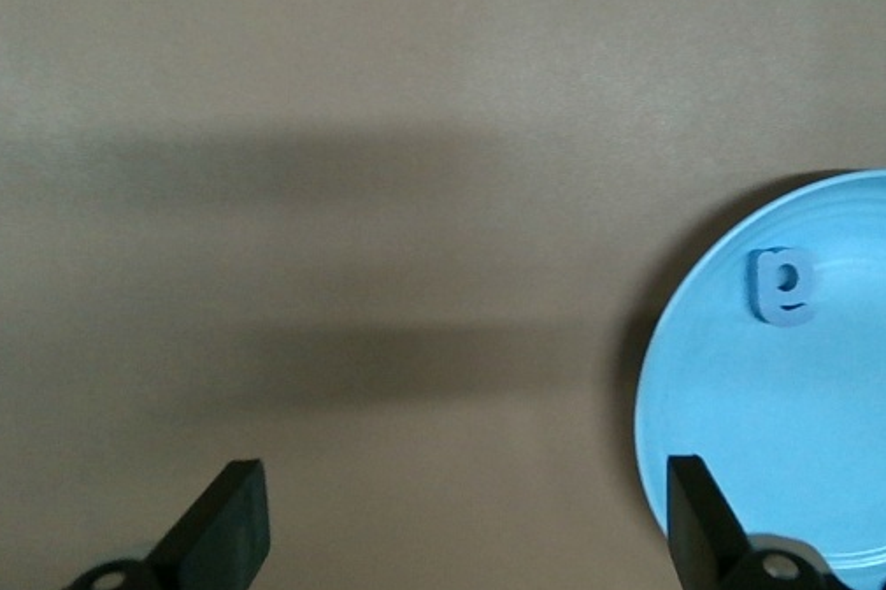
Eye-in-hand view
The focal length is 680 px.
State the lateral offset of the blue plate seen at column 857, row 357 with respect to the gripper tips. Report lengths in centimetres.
right by 15.9 centimetres
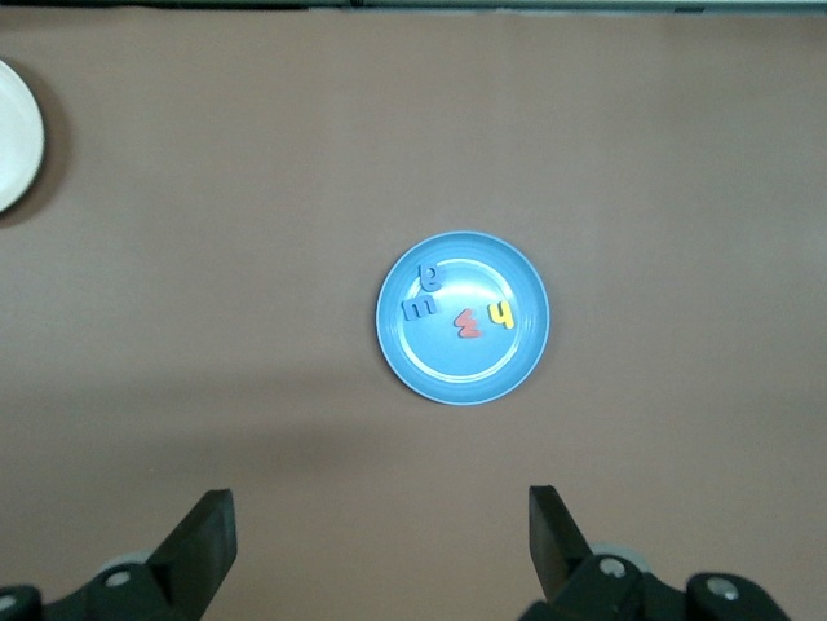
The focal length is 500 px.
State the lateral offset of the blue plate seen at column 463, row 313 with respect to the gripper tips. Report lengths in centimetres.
right by 7.0 centimetres
